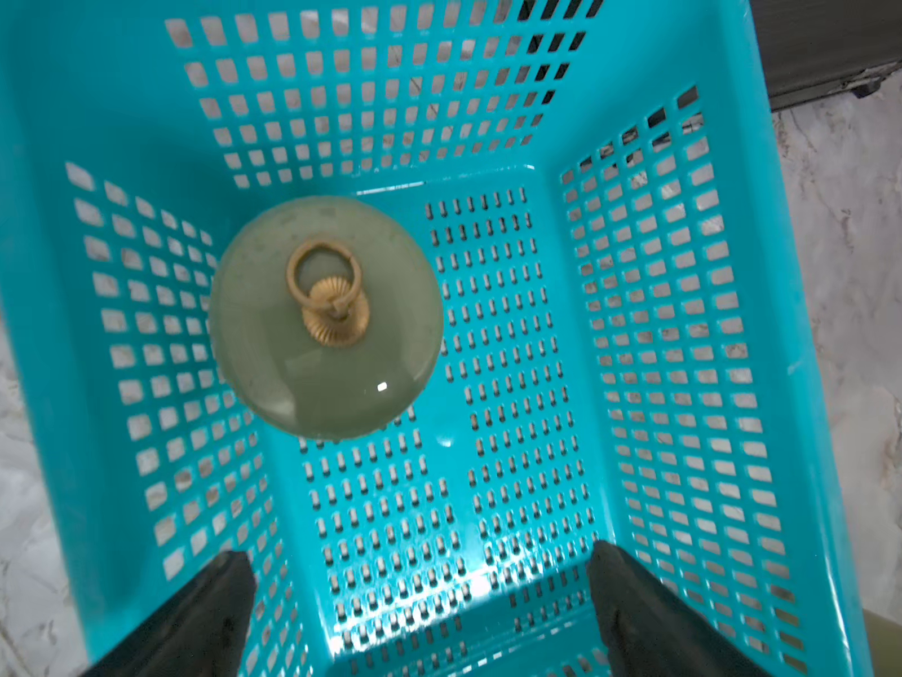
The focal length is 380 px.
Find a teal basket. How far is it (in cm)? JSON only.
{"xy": [558, 135], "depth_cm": 20.8}
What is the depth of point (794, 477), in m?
0.15
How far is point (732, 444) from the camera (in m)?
0.17
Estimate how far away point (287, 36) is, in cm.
13.4
